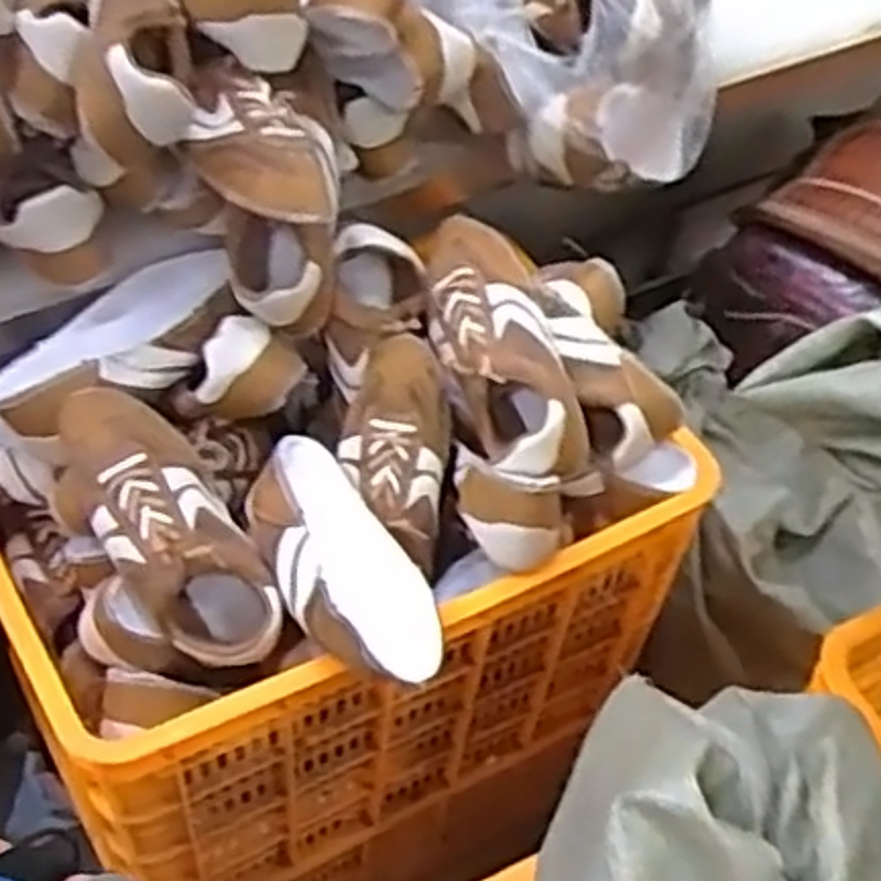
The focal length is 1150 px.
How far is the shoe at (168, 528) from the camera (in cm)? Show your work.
Opposite edges: (61, 408), (275, 653)
True size across the view ~ 25.1 cm
Size in the image = sqrt((275 - 61)**2 + (653 - 408)**2) = 325 px
Distance from the camera = focal length * true size / size in the image = 1150 * 25.1 / 325 = 88.8 cm
